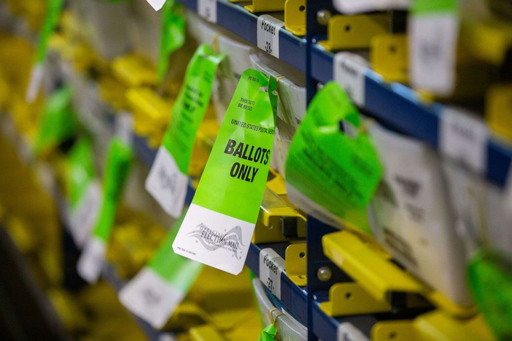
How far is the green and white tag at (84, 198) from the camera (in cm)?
303.9
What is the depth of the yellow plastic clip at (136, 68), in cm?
260.7
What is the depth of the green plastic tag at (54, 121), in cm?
344.3
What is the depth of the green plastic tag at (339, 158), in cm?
174.5
